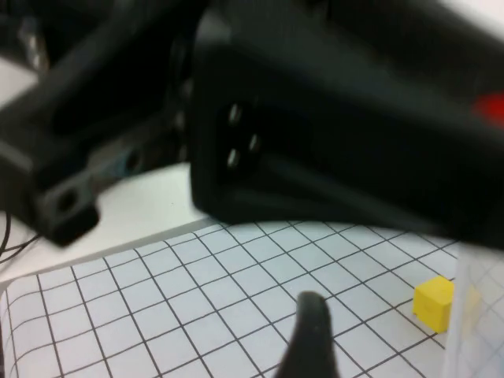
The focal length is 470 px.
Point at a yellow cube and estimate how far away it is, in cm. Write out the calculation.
Position in the image: (433, 297)
Edges: (428, 326), (436, 277)
Size in pixels = sqrt((436 - 428)^2 + (326 - 277)^2) = 50 px
True size: about 4.9 cm
Distance from the camera = focal length * true size / size in pixels = 470 * 4.9 / 50 = 46.1 cm
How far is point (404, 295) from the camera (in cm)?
50.7
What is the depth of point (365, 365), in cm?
43.0
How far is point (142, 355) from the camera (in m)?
0.46
